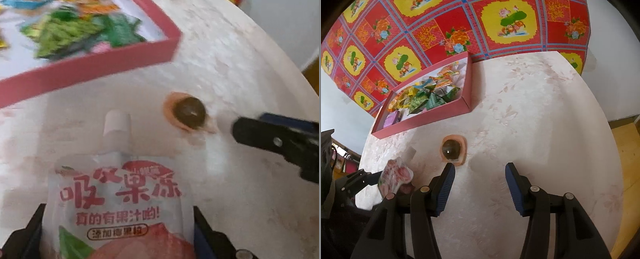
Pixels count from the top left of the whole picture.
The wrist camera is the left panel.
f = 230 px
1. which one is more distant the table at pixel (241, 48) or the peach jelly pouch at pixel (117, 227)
That's the table.
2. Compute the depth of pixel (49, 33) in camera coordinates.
14.7 cm from the camera.
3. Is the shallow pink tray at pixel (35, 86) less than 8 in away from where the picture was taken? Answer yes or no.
Yes
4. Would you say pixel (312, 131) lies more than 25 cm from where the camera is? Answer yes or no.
No
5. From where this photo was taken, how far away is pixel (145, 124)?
About 17.0 cm from the camera.
